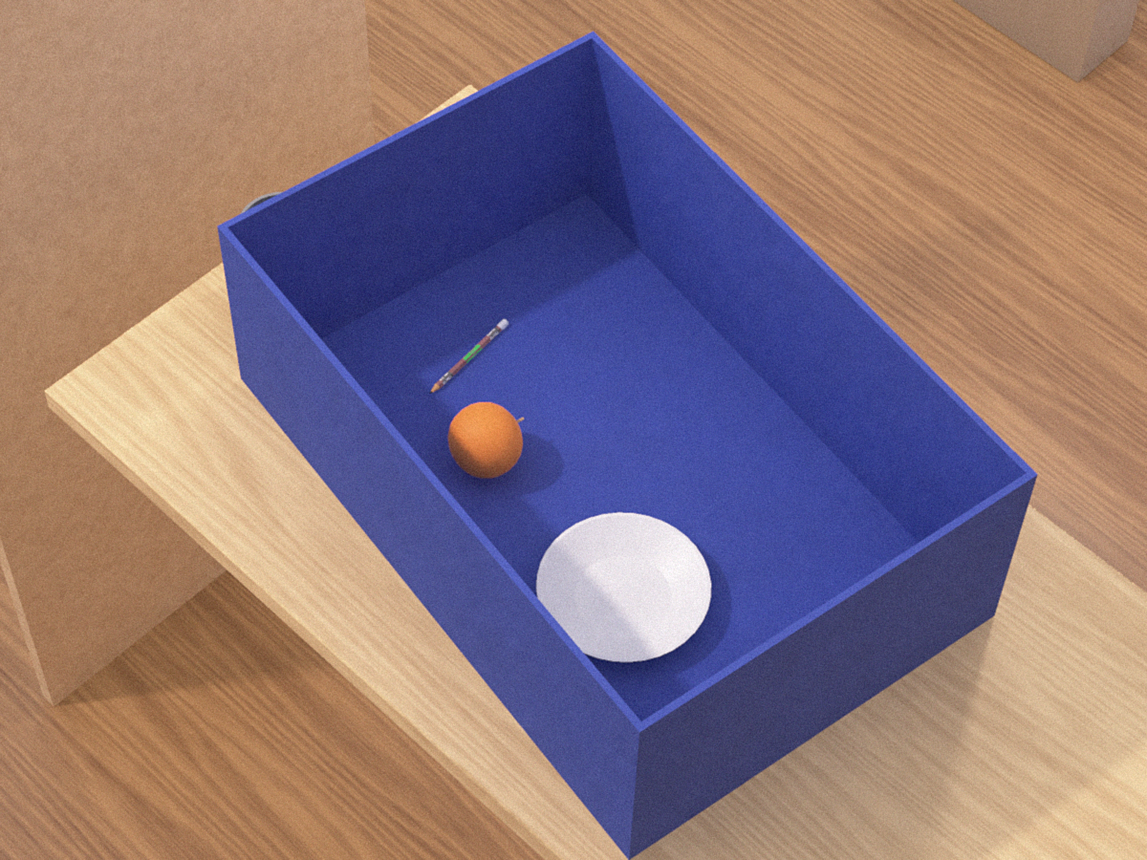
more distant of pixel (1084,330) / pixel (556,395): pixel (1084,330)
pixel (48,557) vs the pencil seen at (469,355) depth delta (meters): 0.49
camera depth of pixel (292,563) (meters): 2.19
farther from viewpoint the plate seen at (625,586) vs pixel (1104,102): pixel (1104,102)
direct distance the pencil seen at (469,355)–the plate seen at (625,586) (meters): 0.29
viewer distance to pixel (601,89) (meters): 2.29
